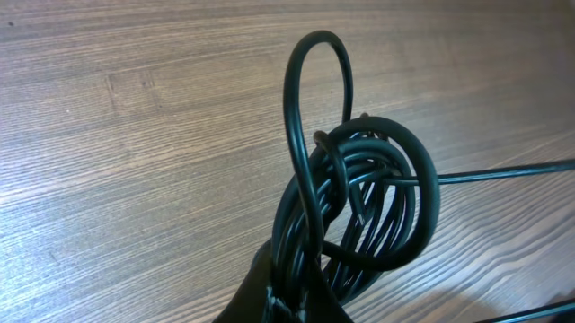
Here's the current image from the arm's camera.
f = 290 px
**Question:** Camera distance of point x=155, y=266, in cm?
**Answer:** About 25.0 centimetres.

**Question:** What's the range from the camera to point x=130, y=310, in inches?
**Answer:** About 9.3 inches.

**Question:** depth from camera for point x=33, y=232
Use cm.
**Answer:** About 22.5 centimetres.

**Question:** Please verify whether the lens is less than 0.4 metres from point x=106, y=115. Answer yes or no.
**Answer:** Yes.

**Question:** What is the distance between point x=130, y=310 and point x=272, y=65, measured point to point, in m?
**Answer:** About 0.278 metres.

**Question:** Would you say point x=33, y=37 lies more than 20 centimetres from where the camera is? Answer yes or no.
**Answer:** Yes.

